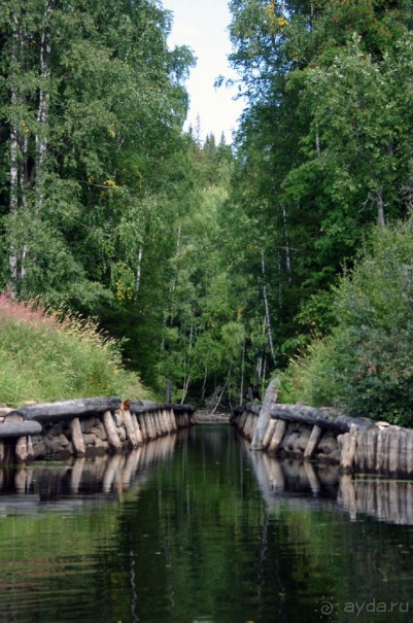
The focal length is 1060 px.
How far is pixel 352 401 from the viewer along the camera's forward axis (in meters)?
17.9

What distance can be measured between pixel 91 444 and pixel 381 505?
10.5 metres

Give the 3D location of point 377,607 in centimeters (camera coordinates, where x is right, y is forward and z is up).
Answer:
(101, 630, -175)

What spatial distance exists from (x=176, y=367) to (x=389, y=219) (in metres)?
29.9

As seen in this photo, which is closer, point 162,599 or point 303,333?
point 162,599

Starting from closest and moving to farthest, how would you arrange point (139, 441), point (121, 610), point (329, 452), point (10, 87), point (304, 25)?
point (121, 610) → point (329, 452) → point (139, 441) → point (10, 87) → point (304, 25)

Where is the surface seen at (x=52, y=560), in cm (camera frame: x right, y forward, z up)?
(-114, 782, -183)

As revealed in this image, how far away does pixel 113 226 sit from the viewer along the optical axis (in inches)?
1256

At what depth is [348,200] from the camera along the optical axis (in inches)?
1159

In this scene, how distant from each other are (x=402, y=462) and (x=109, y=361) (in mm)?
10507

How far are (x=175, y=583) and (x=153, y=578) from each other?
22cm

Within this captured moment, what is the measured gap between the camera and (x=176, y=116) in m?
38.1

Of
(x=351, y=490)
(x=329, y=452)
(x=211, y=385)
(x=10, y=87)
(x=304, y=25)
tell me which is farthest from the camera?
(x=211, y=385)

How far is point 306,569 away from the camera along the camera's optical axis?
7.53m

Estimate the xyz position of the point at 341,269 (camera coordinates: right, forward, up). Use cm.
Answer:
(416, 3272, 130)

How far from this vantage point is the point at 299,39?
3456cm

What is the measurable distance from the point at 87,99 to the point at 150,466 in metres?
15.8

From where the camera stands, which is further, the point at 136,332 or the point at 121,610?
the point at 136,332

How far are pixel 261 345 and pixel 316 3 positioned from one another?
27.1 m

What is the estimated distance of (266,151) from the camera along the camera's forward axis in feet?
133

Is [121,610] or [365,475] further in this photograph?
[365,475]

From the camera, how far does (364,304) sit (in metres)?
19.4

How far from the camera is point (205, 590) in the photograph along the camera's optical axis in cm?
680
